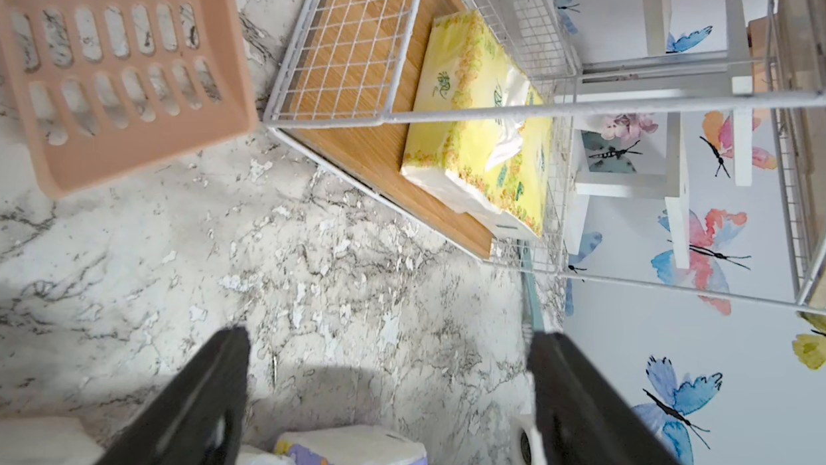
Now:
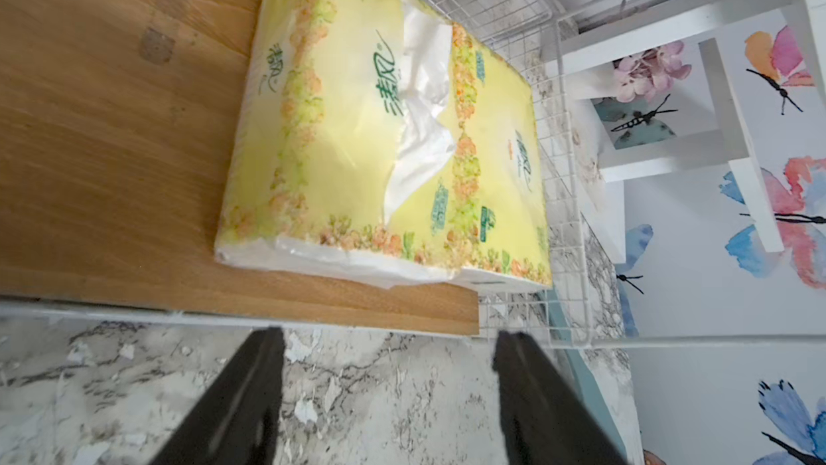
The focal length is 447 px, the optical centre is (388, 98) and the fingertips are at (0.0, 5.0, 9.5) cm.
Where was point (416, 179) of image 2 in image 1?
[499, 159]
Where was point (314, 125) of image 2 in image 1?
[467, 121]
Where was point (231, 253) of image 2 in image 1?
[409, 171]
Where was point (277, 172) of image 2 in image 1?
[449, 139]
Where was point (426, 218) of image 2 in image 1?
[495, 179]
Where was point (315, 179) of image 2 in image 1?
[463, 147]
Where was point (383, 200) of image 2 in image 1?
[485, 165]
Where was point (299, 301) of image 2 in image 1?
[421, 205]
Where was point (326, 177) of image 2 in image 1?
[467, 147]
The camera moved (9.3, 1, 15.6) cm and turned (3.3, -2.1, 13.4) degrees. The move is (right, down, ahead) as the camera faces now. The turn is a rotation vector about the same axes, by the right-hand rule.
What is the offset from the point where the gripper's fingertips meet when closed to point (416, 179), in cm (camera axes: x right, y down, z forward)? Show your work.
Match in image 1: (499, 159)
Lens distortion: small
Corrected for the turn = (499, 159) rotated by (-3.3, 2.1, -13.4) degrees = (532, 156)
Parallax in x = 532 − 416 = 116 px
Pixels from centre = 532 − 388 = 144 px
Depth = (focal length × move right − pixels from centre × move ahead) ÷ parallax = (447 × 9.3 − 144 × 15.6) ÷ 116 = (4157.1 − 2246.4) ÷ 116 = 1910.7 ÷ 116 = 16.5 cm
Right of the camera ≈ 1.1 cm
Down from the camera ≈ 2.8 cm
From the fingertips = (right, down, depth) − fingertips = (1.1, 2.8, 16.5) − (0.0, 5.0, 9.5) = (1.1, -2.2, 7.0) cm
Between the fingers? no
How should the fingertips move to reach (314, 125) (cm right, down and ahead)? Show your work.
Match in image 1: (467, 121)
Lens distortion: small
Corrected for the turn = (467, 121) rotated by (-3.3, 2.1, -13.4) degrees = (490, 126)
Parallax in x = 490 − 314 = 176 px
Pixels from centre = 490 − 388 = 102 px
Depth = (focal length × move right − pixels from centre × move ahead) ÷ parallax = (447 × 9.3 − 102 × 15.6) ÷ 176 = (4157.1 − 1591.2) ÷ 176 = 2565.9 ÷ 176 = 14.6 cm
Right of the camera = (x − centre x) × depth ÷ focal length = (314 − 388) × 14.6 ÷ 447 = -2.4 cm
Down from the camera = (y − centre y) × depth ÷ focal length = (125 − 98) × 14.6 ÷ 447 = 0.9 cm
From the fingertips = (right, down, depth) − fingertips = (-2.4, 0.9, 14.6) − (0.0, 5.0, 9.5) = (-2.4, -4.1, 5.1) cm
Between the fingers? no
